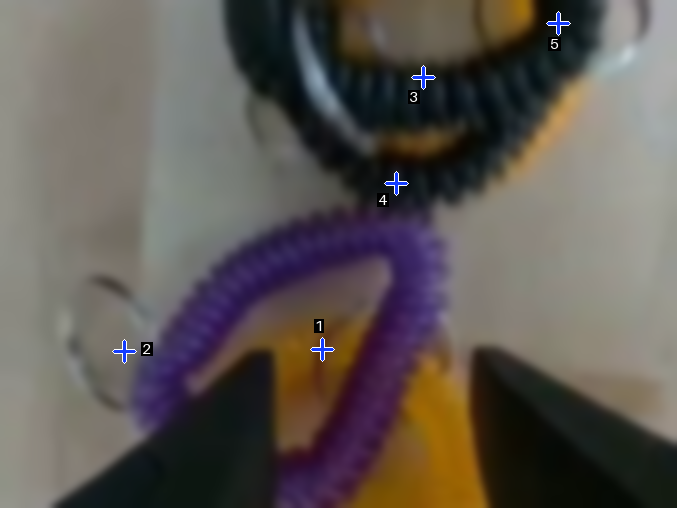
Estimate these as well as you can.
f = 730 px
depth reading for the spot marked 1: 0.12 m
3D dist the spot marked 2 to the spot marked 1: 0.04 m
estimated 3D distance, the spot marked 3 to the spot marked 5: 0.02 m
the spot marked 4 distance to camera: 0.11 m
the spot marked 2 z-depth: 0.13 m
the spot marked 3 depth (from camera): 0.10 m
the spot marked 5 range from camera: 0.10 m
